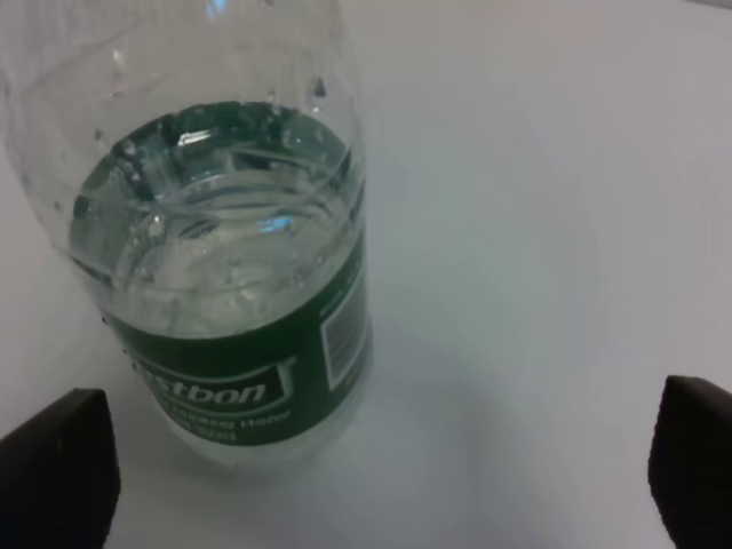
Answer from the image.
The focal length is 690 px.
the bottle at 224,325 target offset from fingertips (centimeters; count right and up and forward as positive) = [-2.9, +2.0, +1.0]
